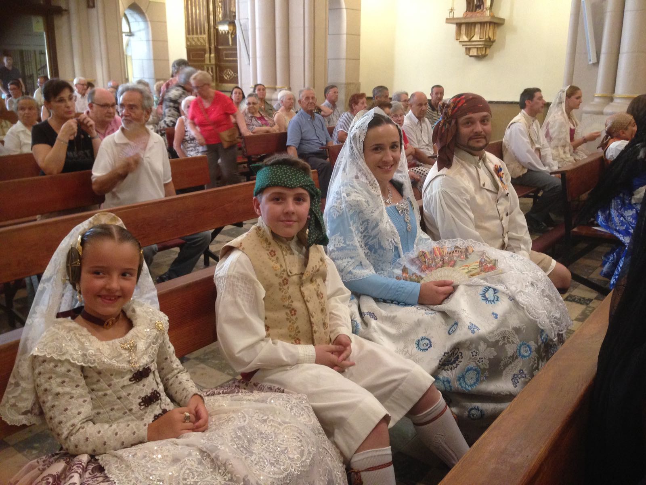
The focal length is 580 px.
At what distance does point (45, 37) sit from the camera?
1341 cm

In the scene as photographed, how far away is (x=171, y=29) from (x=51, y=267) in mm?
15742

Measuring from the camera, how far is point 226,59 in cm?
1447

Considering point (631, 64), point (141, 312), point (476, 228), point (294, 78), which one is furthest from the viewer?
point (294, 78)

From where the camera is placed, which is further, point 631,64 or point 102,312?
point 631,64

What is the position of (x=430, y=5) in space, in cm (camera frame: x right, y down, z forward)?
(212, -466, 1132)

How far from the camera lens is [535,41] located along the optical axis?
1033 cm

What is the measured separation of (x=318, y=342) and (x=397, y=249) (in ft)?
2.57

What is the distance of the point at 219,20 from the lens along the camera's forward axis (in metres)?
14.3

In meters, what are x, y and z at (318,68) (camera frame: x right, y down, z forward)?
(-0.08, -3.03, 10.05)

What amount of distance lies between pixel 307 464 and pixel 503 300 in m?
1.22

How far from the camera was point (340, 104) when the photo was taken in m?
10.6

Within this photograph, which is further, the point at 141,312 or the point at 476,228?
the point at 476,228

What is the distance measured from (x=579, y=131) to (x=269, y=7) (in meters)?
5.36

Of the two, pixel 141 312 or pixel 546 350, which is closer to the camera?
pixel 141 312

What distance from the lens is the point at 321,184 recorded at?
656cm

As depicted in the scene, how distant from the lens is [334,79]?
1092 cm

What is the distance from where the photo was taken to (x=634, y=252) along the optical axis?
1.20m

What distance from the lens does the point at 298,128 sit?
6.71 m

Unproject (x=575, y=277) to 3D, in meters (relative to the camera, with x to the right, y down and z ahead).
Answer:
(1.92, 0.27, 4.39)

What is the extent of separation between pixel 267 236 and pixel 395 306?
0.71 metres

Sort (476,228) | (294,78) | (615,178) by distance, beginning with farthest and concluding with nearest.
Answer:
(294,78) > (615,178) > (476,228)

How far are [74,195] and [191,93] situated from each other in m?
3.52
